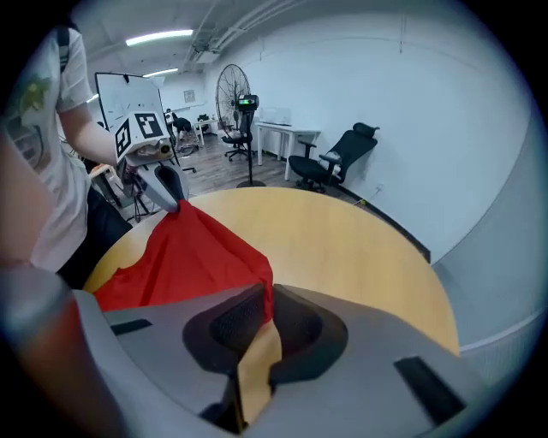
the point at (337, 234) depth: 0.286 metres
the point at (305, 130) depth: 1.512 metres
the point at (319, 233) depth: 0.287 metres
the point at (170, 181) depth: 0.221 metres
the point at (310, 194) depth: 0.392 metres
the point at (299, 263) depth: 0.234 metres
